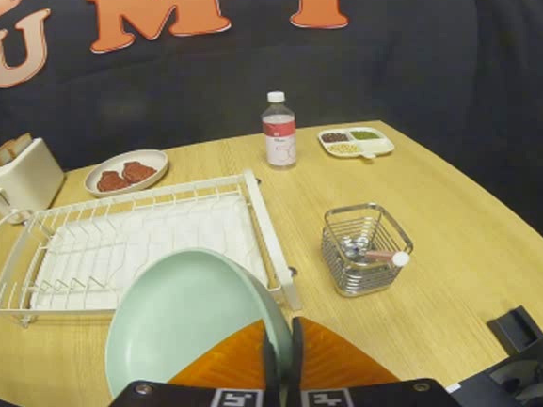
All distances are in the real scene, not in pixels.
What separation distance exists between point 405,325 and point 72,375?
402 millimetres

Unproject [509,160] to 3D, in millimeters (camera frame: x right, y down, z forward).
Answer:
(772, -173, 776)

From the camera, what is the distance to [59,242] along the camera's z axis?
47.0 cm

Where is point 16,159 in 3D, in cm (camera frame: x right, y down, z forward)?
(-52.1, -11.2, 46.4)

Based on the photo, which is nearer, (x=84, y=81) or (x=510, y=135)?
(x=84, y=81)

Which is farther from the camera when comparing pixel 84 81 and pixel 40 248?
pixel 84 81

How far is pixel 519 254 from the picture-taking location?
0.368 meters

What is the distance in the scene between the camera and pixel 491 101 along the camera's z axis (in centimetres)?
75.7

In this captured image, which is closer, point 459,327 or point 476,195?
point 459,327

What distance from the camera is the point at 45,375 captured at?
245mm

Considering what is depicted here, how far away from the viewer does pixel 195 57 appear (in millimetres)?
667

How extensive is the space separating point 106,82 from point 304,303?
0.742 m

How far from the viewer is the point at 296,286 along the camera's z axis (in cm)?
37.3

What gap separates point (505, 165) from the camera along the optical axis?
2.621ft

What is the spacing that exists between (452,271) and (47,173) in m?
0.825

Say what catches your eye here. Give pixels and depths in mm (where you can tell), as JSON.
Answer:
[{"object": "pale green round plate", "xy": [177, 312]}, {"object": "white wire dish rack", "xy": [106, 242]}, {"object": "square metal wire basket", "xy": [365, 249]}, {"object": "wooden table", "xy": [464, 270], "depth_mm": 362}]

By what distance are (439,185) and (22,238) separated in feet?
2.518

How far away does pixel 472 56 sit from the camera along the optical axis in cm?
73.4
